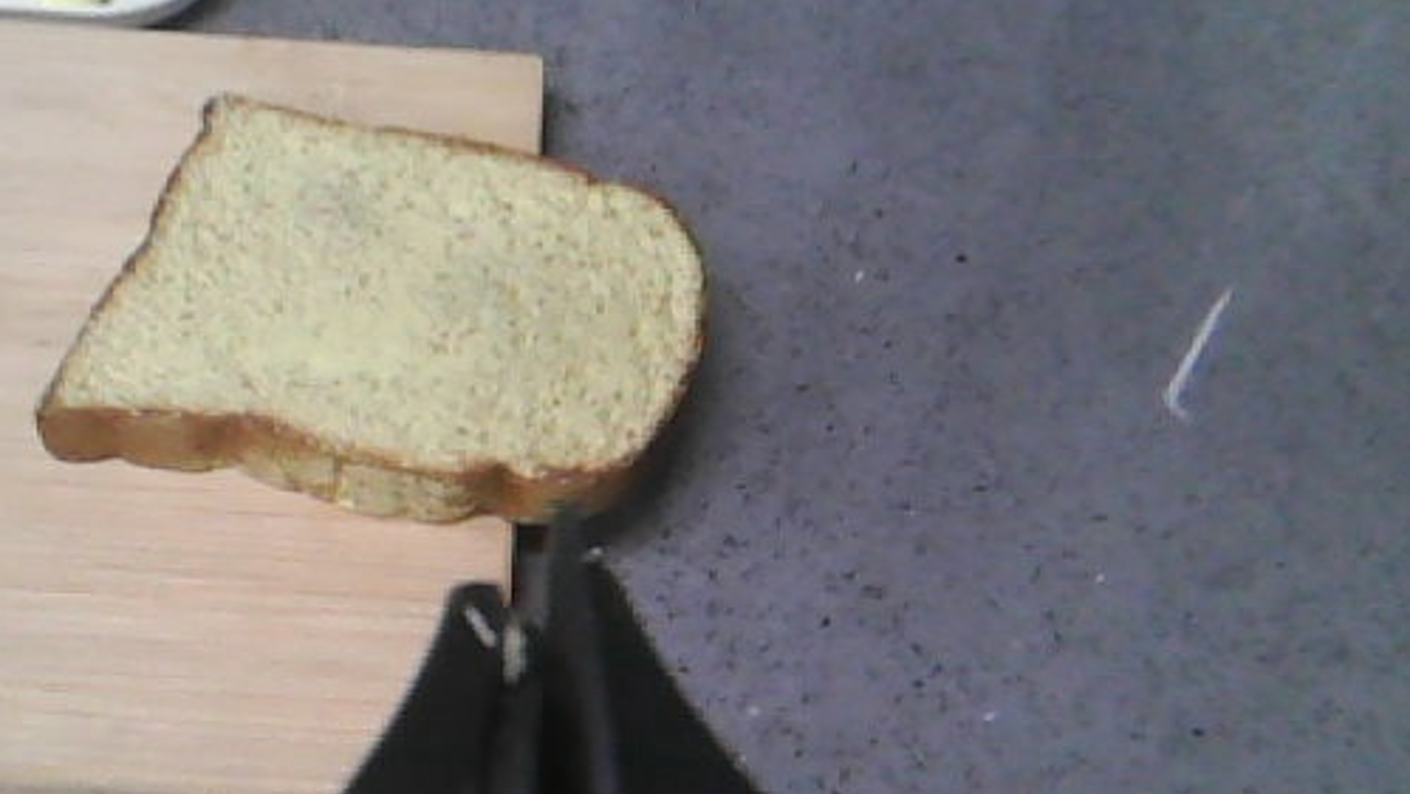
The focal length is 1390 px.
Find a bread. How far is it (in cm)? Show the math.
Position in the image: (385, 320)
Edges: (124, 273), (687, 380)
Size in the image = sqrt((687 - 124)^2 + (380 - 273)^2) = 573 px
Real size ≈ 13.8 cm
Distance from the camera = focal length * real size / size in the image = 1390 * 13.8 / 573 = 33.5 cm
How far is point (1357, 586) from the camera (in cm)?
33.0
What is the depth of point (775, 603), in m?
0.32
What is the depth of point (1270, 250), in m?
0.41
